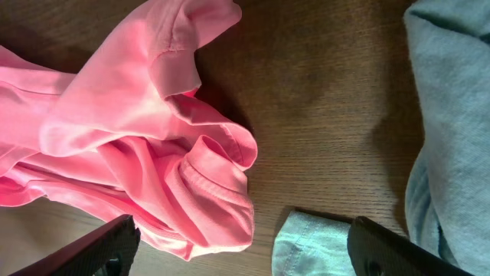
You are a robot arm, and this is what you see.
How much should the hand move in the plane at right angles to the fingers to point right at the pale grey-blue garment at (310,253)? Tell me briefly. Shift 46 mm right and 70 mm down.
Are my finger tips less than 200 mm off from the pink fabric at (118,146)? Write 1 for yes and 0 for no. 1
